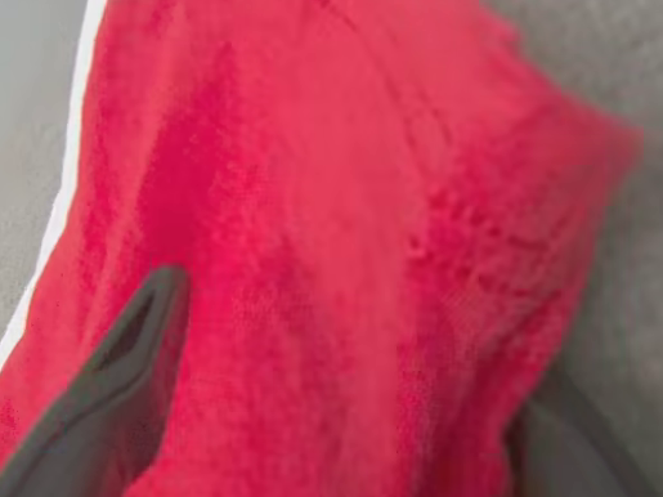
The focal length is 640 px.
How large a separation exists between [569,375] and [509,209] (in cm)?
2.1

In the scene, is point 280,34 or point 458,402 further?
point 280,34

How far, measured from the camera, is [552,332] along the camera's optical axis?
7.9cm

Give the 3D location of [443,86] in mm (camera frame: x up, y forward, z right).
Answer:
(22, 86, 15)

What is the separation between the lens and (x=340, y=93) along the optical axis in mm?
100

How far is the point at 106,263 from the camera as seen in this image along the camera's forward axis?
5.22 inches

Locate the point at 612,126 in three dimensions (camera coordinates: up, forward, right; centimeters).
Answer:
(1.5, 7.6, 3.4)

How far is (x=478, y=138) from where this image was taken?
0.079 metres

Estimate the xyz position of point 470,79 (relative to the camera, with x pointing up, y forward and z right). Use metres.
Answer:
(0.023, 0.083, 0.018)

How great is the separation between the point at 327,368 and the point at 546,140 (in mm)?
44

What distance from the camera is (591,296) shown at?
0.259 ft

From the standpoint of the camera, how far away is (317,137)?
0.339 feet

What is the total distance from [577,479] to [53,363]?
0.119 meters

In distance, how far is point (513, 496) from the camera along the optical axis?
7.9 centimetres

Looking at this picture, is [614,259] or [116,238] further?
[116,238]

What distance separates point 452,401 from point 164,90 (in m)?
0.082

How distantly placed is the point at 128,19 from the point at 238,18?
0.095 ft

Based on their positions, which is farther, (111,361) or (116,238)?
(116,238)

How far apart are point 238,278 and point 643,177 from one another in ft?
0.216

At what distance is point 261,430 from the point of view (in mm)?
102

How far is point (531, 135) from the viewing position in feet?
0.254
